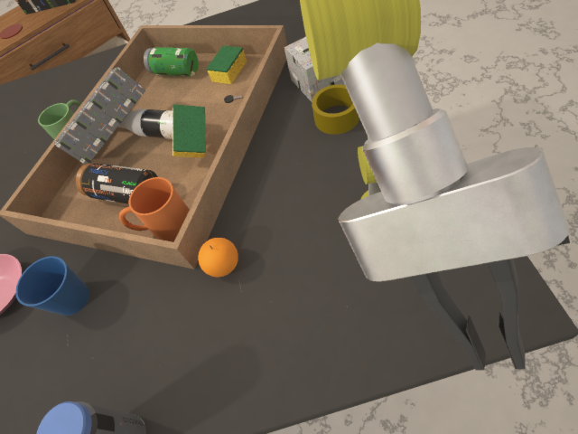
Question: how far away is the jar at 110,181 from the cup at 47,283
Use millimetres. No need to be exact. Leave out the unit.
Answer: 211

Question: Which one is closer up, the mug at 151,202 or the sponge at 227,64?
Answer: mug

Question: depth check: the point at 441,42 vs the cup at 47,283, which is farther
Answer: point at 441,42

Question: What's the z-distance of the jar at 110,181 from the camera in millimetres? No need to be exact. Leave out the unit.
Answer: 758

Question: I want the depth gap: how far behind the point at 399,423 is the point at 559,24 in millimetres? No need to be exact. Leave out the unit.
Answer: 833

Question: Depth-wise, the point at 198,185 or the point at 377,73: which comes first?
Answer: point at 377,73

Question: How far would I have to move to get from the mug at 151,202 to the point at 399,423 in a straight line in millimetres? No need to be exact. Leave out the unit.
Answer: 1033

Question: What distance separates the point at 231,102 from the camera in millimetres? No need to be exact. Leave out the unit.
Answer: 923

